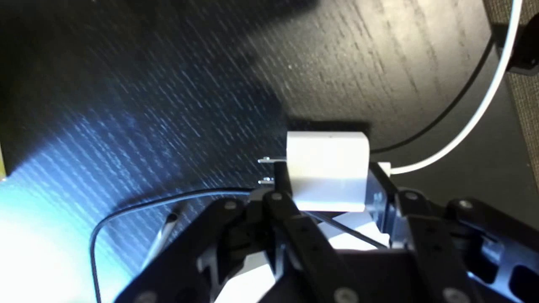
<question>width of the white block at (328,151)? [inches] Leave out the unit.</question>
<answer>1.6</answer>
